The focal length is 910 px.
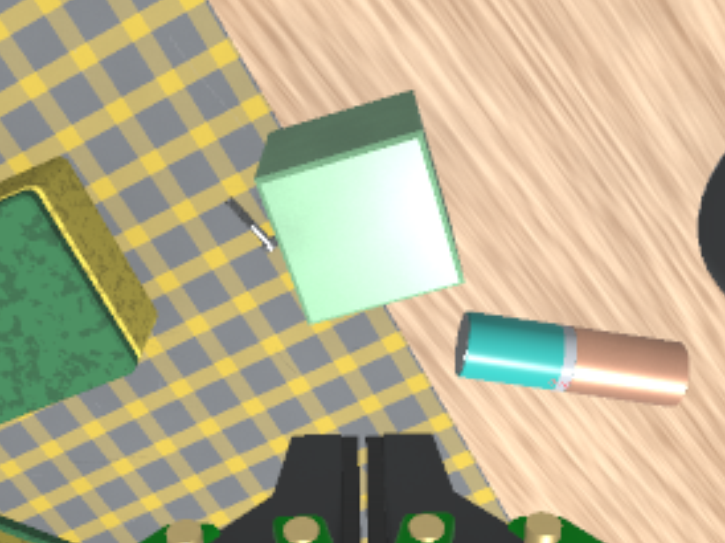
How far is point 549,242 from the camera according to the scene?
0.284m

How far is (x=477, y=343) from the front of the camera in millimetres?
277

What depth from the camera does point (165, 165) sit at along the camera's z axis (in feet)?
0.896

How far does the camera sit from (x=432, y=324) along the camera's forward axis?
29.6cm

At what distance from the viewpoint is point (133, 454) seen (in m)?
0.318

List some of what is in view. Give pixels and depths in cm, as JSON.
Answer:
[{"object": "bolt", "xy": [252, 226], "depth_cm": 27.7}, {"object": "battery", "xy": [570, 358], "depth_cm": 27.9}, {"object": "cube", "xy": [358, 207], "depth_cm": 23.2}]

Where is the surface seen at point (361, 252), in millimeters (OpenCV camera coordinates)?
(0, -5, 237)

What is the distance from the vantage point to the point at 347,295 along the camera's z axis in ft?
0.795

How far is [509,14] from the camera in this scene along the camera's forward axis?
0.255 meters

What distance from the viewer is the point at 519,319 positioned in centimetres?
28.7
